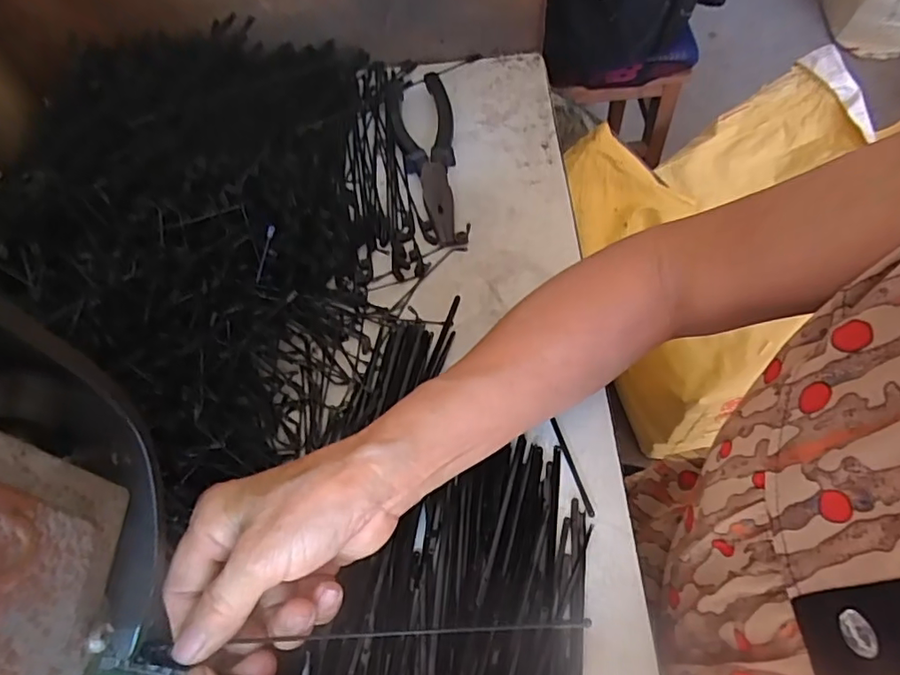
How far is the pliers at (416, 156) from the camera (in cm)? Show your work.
Edges: (399, 78), (438, 246)
Real span across the line of sight ≈ 14.1 cm
Apparent span = √((438 - 399)² + (246 - 78)²) = 172 px
Focal length ≈ 560 px
Depth = focal length · real span / apparent span = 560 · 14.1 / 172 = 45.9 cm
